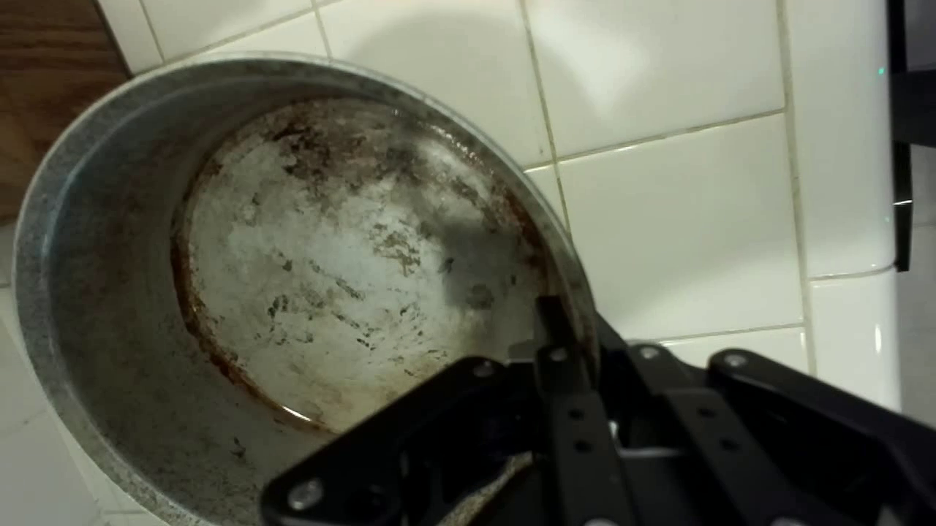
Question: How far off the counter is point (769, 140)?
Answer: 0.0 cm

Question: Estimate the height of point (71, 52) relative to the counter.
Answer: 3.5 cm

